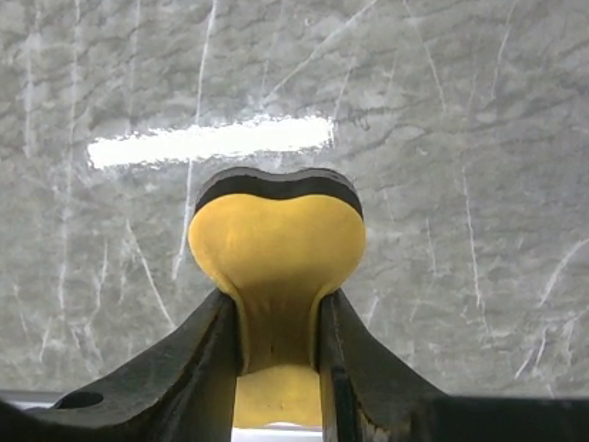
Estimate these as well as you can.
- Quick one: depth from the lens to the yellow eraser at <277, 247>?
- about 5.0 inches
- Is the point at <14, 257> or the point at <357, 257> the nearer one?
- the point at <357, 257>
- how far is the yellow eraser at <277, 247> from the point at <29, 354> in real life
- about 15.1 inches
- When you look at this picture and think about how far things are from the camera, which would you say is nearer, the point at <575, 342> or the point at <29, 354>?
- the point at <575, 342>
